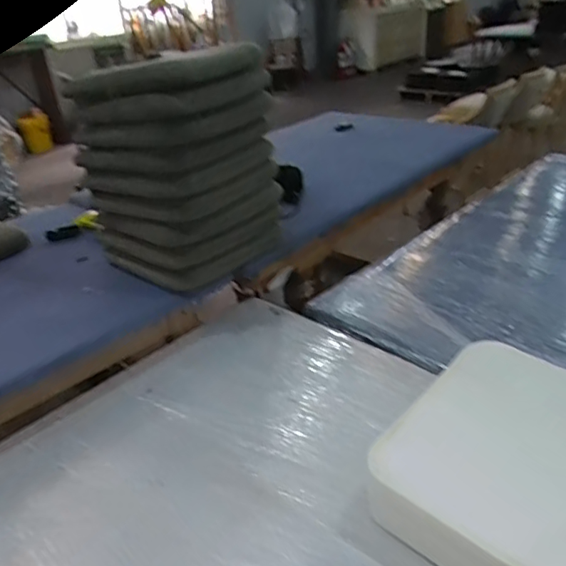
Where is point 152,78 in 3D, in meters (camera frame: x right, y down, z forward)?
(-0.294, -0.461, 1.214)

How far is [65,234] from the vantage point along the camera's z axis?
1.763 m

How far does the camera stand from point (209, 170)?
4.684 feet

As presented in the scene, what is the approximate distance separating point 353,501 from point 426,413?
0.862ft

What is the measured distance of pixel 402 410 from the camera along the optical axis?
3.780 feet

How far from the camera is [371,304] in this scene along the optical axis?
4.983ft

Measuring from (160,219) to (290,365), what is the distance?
550 millimetres

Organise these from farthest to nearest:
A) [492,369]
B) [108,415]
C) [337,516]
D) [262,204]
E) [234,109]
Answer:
[262,204] > [234,109] > [108,415] > [492,369] > [337,516]

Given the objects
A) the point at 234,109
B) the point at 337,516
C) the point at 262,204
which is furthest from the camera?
the point at 262,204

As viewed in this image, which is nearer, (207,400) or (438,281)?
(207,400)

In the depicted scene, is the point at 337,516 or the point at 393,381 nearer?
the point at 337,516

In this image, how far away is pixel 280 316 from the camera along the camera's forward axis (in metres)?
1.536

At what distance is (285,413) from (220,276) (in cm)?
50.8

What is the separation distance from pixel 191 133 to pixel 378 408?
805 mm

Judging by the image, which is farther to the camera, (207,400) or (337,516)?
(207,400)

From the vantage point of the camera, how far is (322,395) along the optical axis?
1.241 m

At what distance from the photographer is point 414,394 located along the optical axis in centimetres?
120.0

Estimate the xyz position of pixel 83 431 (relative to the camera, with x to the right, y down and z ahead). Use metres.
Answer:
(-0.442, 0.328, 1.192)

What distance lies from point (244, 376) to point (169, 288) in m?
0.377

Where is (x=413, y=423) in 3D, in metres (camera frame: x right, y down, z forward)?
(0.270, 0.289, 1.112)

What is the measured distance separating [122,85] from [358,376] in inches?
34.16

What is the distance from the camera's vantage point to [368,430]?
3.691 feet

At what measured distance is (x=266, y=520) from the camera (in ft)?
3.171
